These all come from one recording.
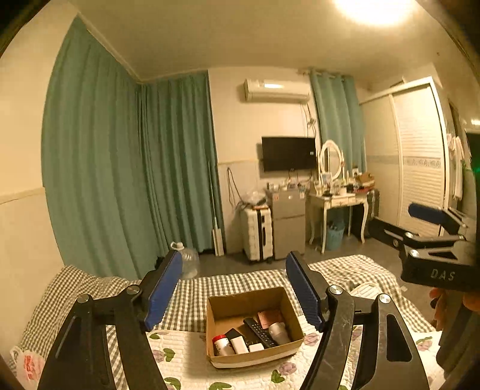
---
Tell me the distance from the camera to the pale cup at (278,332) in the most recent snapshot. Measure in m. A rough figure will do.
It's roughly 0.4 m from the lens.
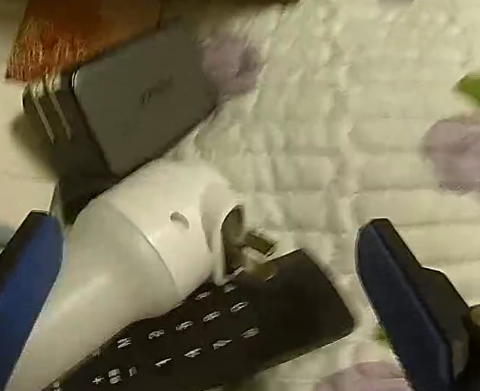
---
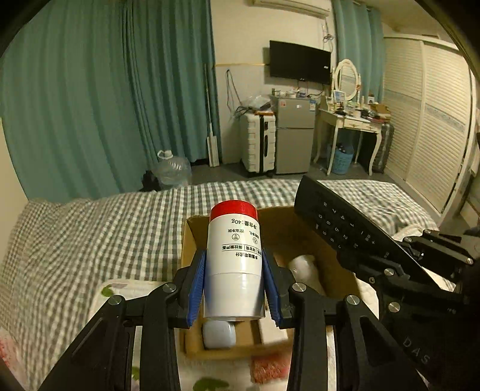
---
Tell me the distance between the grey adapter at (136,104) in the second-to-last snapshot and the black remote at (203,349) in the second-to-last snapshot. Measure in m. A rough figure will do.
Best guess: 0.1 m.
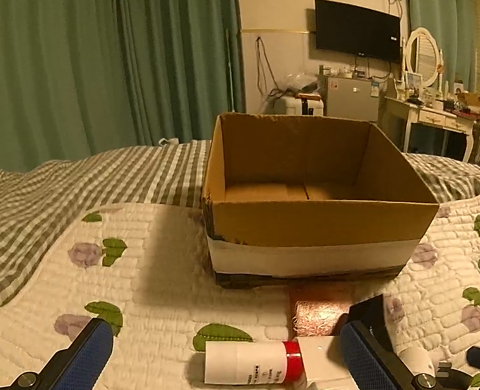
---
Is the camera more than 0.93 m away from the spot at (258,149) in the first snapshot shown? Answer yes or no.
Yes.
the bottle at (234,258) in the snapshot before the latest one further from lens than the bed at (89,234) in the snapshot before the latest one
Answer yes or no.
No.
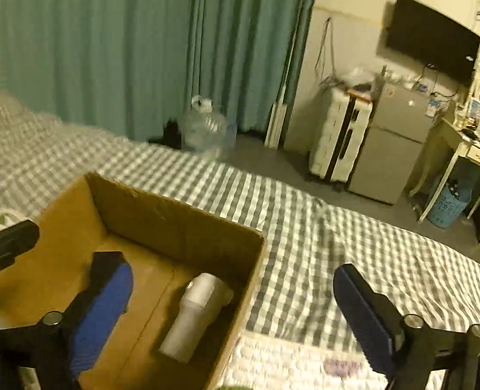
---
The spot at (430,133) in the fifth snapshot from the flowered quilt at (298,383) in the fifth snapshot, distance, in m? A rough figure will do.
Just about 2.0 m.
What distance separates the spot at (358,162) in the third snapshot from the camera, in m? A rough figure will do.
Roughly 2.1 m.
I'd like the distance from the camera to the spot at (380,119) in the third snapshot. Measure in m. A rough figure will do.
Roughly 1.4 m from the viewpoint.
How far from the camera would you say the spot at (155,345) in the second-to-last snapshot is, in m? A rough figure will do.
0.2 m from the camera.
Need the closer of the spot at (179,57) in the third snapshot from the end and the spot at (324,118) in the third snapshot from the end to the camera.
The spot at (179,57) in the third snapshot from the end, by the look of it.
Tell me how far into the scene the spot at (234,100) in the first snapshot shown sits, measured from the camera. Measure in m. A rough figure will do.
I'd estimate 2.1 m.
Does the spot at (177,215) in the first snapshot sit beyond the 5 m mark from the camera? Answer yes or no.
No.
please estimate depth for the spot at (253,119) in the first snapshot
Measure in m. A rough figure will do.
Roughly 2.2 m.
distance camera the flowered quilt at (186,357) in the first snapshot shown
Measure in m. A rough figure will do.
0.4 m, roughly.
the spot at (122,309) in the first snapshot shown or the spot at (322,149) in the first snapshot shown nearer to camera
The spot at (122,309) in the first snapshot shown is closest.
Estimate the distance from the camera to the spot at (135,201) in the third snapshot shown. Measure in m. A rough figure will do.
I'd say 0.5 m.
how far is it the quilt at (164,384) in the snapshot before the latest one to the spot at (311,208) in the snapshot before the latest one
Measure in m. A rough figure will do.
Straight line: 0.2 m.
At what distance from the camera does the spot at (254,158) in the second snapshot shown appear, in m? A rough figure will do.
Roughly 0.2 m from the viewpoint.
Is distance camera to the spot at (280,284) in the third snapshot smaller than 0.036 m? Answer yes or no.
No.
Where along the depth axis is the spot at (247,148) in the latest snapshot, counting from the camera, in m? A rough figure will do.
It's 2.1 m away.
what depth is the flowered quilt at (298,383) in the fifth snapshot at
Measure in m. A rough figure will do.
Somewhere near 0.2 m.
